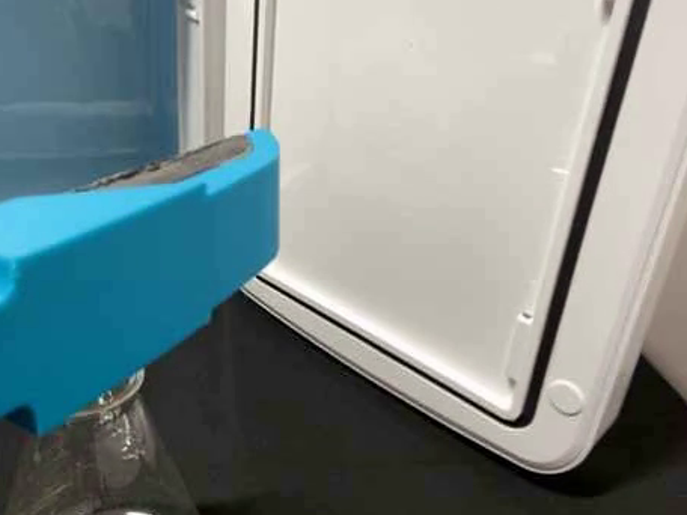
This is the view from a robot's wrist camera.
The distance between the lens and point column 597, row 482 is 0.340 m.
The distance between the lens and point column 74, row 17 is 0.551 m.
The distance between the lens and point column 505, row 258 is 0.308 m.
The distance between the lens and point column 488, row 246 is 0.313 m.
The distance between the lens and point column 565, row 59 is 0.266 m.
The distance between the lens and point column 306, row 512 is 0.308 m.
